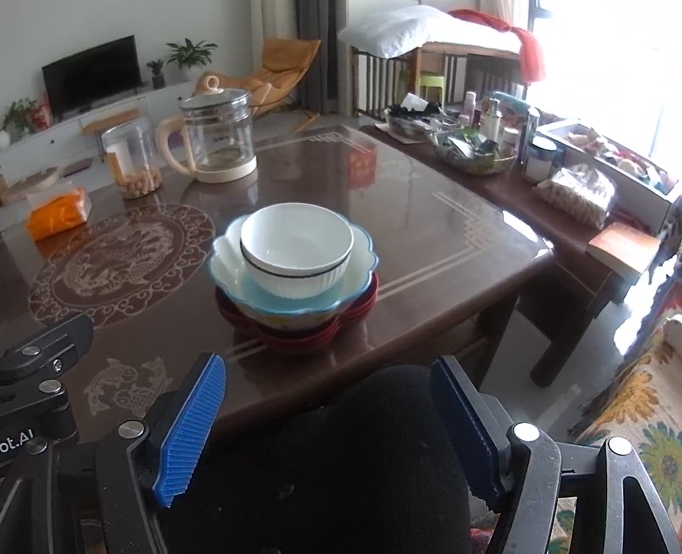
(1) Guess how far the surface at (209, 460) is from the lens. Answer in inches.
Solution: 11.6 inches.
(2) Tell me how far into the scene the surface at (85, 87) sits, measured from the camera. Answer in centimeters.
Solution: 204.0 centimeters.
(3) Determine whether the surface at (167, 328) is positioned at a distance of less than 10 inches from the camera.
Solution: No.
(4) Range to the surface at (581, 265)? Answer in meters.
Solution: 0.625 meters.
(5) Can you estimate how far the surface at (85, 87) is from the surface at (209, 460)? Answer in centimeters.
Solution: 315.7 centimeters.
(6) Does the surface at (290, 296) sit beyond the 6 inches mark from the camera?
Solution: Yes.
